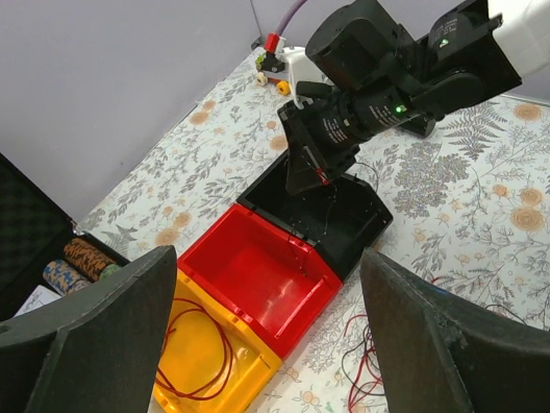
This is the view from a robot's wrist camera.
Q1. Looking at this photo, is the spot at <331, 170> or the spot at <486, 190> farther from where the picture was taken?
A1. The spot at <486, 190>

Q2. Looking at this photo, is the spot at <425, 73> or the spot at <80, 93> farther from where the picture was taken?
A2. The spot at <80, 93>

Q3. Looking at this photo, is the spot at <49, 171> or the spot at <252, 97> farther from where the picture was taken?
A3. The spot at <252, 97>

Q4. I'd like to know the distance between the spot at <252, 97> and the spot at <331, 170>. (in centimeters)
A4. About 44.6cm

